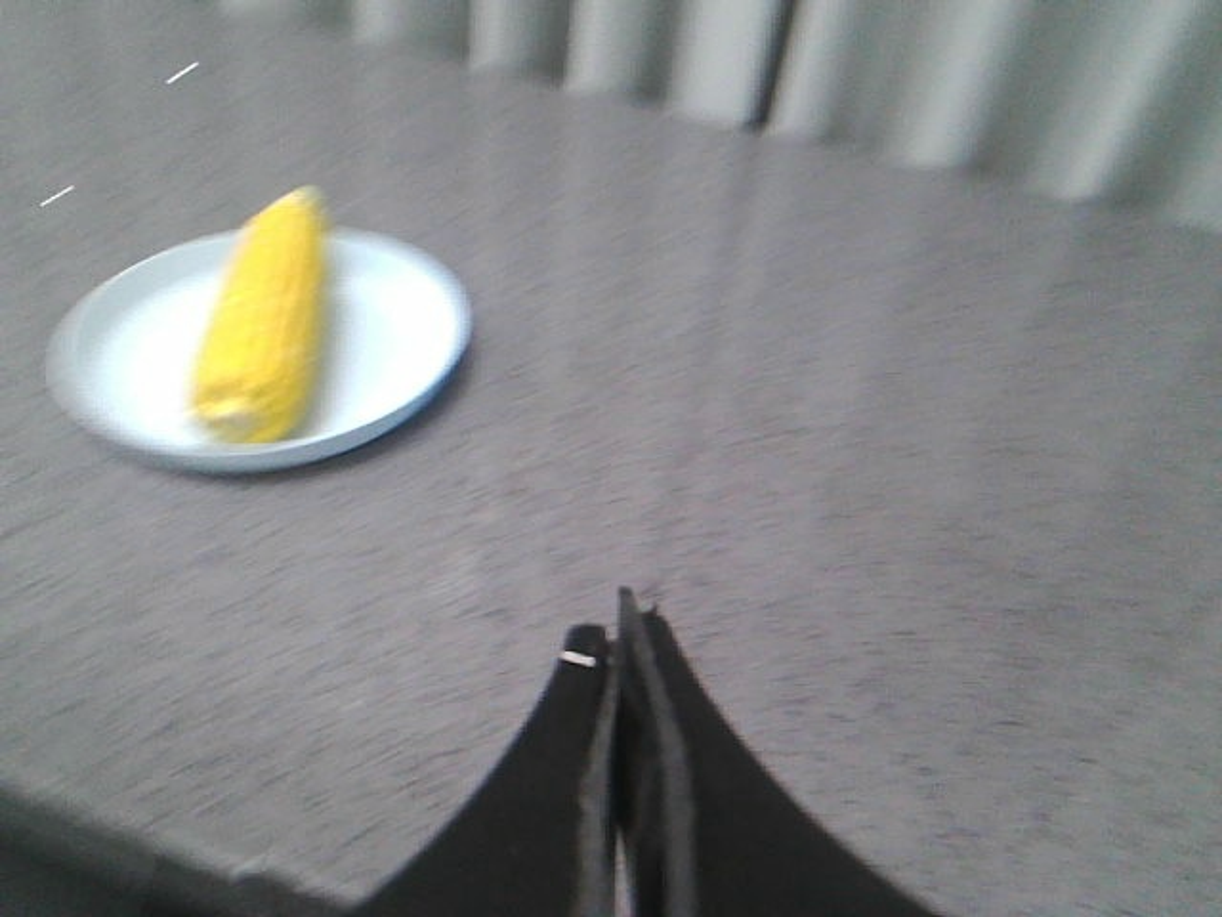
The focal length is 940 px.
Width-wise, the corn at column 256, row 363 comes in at 5.0 centimetres.
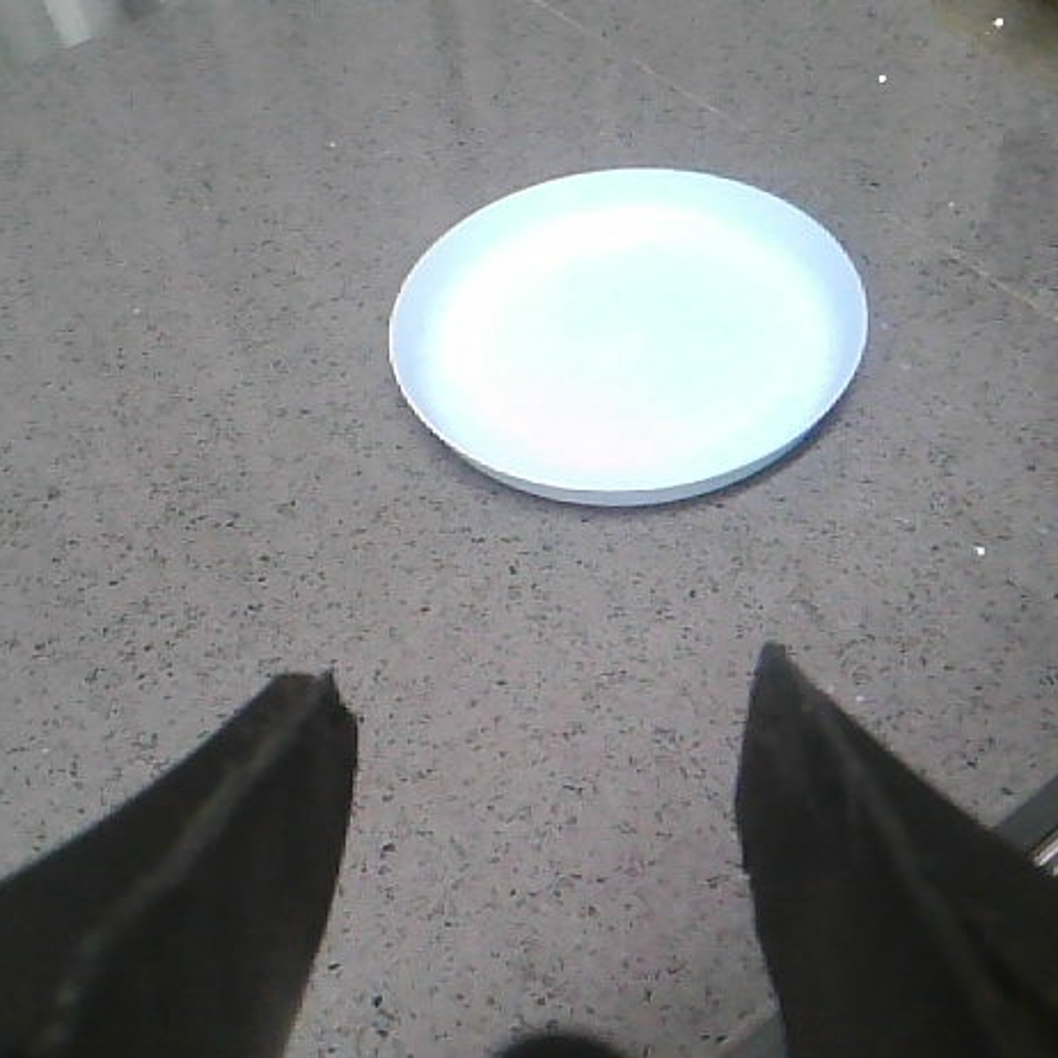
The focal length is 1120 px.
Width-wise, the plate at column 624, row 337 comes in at 18.1 centimetres.
